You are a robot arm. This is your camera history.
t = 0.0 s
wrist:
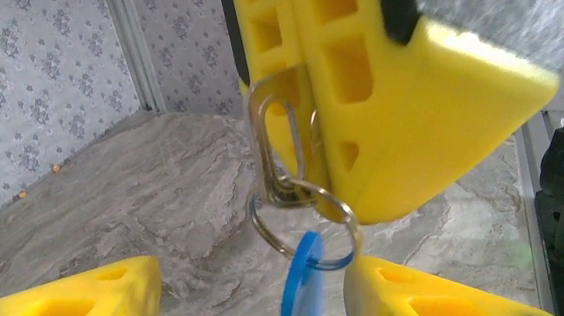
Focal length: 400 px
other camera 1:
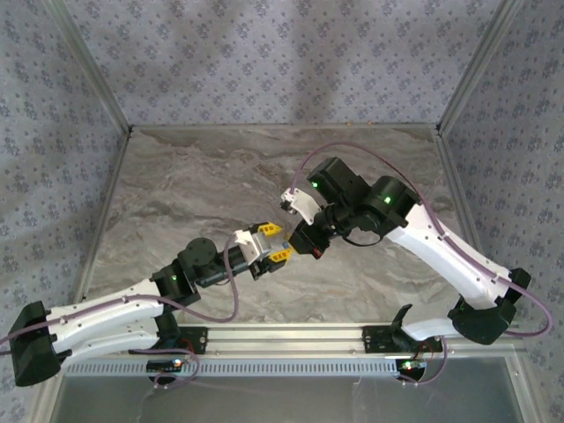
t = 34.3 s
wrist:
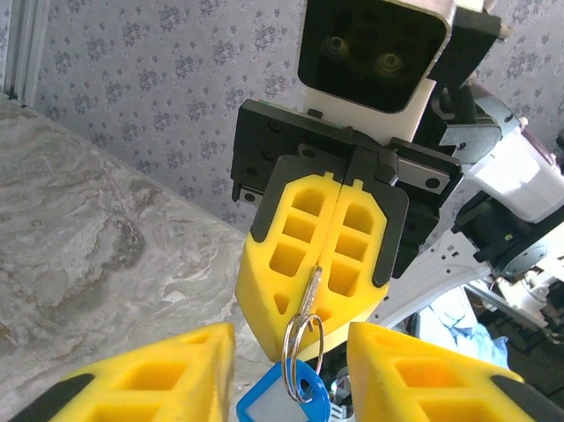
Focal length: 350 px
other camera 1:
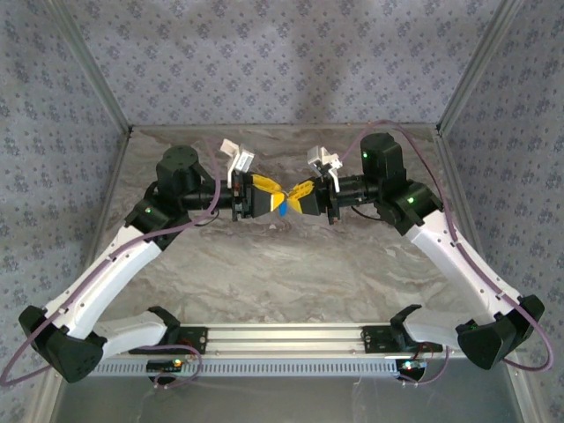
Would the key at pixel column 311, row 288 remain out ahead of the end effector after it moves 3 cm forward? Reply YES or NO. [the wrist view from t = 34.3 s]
NO

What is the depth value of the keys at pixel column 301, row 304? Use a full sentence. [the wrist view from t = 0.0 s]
From where the picture was taken, the keys at pixel column 301, row 304 are about 8 cm away.

